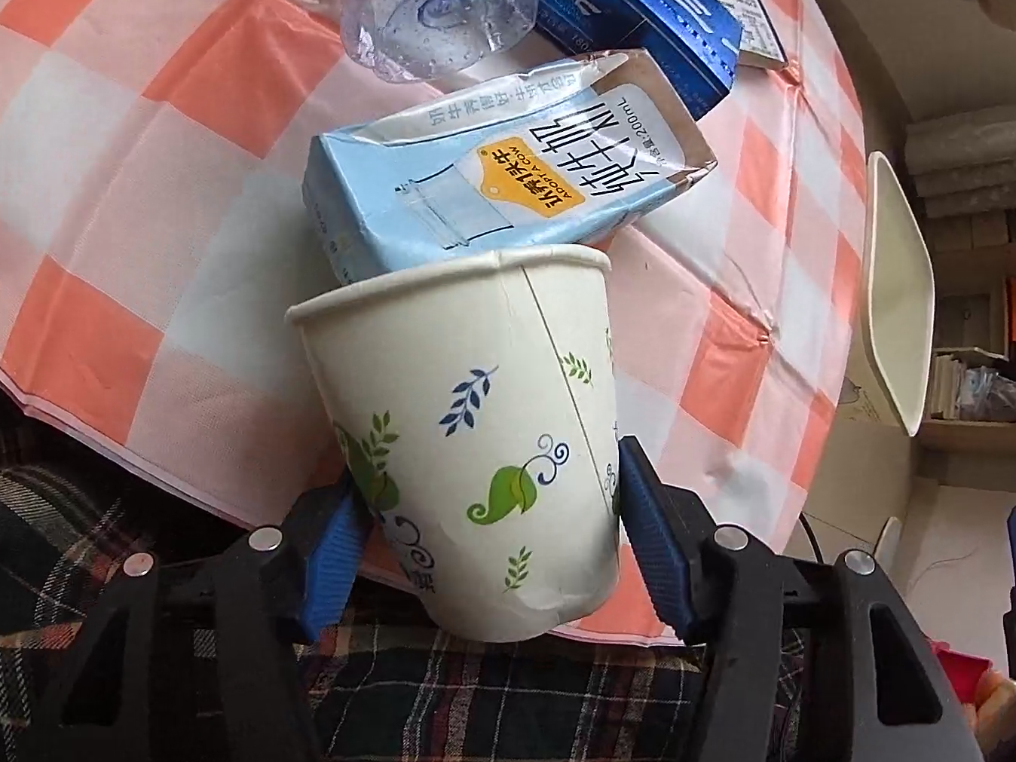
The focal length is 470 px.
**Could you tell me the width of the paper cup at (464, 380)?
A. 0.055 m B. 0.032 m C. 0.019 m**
A

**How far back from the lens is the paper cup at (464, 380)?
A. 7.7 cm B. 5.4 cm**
A

